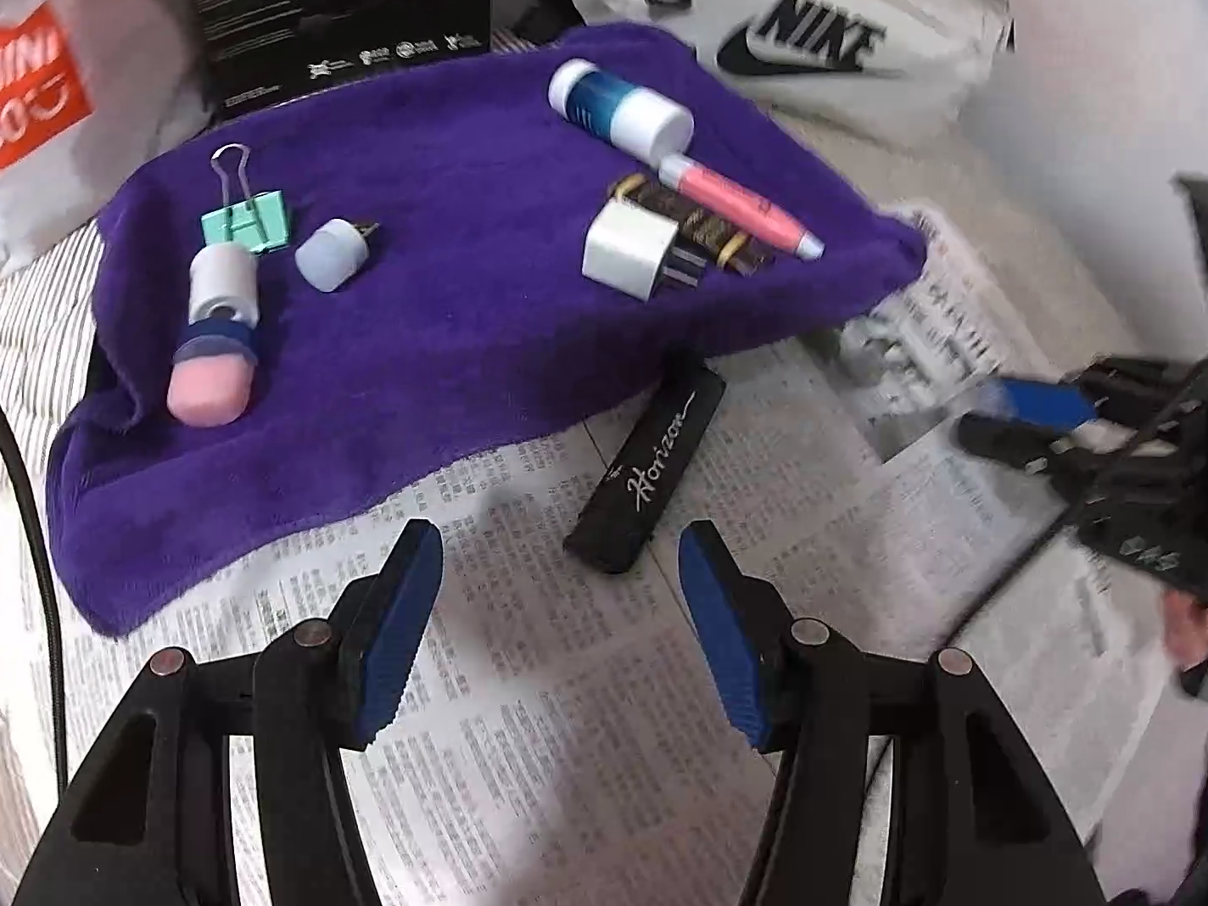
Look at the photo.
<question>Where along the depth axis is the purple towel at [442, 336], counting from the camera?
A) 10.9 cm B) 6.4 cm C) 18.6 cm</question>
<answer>C</answer>
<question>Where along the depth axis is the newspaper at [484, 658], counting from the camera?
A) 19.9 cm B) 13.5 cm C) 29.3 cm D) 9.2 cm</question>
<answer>B</answer>
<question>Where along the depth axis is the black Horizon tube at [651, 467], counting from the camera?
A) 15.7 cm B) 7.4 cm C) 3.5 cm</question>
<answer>A</answer>
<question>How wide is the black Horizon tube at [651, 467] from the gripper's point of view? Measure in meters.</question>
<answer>0.021 m</answer>
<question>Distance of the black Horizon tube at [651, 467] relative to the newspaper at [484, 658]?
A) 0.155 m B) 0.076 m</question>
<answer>B</answer>
